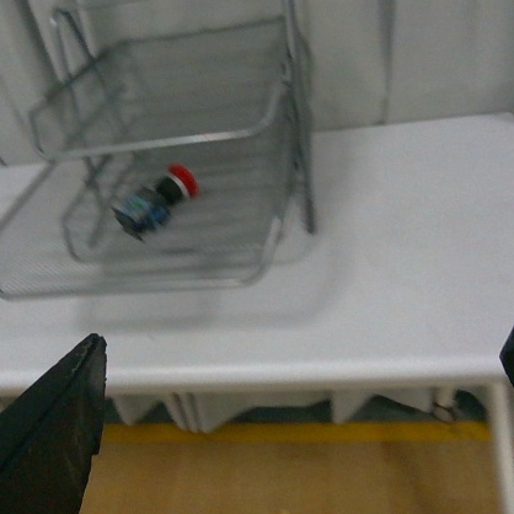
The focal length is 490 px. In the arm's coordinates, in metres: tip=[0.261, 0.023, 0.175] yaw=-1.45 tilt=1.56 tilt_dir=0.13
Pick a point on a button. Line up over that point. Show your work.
Button: pixel (155, 199)
Spot straight below the gripper: below the picture
Offset right in the picture: about -0.117 m
Offset up in the picture: about 0.330 m
Picture right, in the arm's axes = (cos(yaw), sin(yaw)) = (cos(-1.45), sin(-1.45)) = (0.121, -0.993)
Picture up, in the arm's axes = (-sin(yaw), cos(yaw)) = (0.993, 0.121)
Move = offset right * picture right + offset up * picture up = -0.117 * (0.121, -0.993) + 0.330 * (0.993, 0.121) = (0.314, 0.156) m
Goal = tip + move = (0.261, 0.023) + (0.314, 0.156) = (0.575, 0.179) m
Length of the move = sqrt(0.314^2 + 0.156^2) = 0.351 m
Already lined up (within 0.02 m)? 0.351 >= 0.02, so no
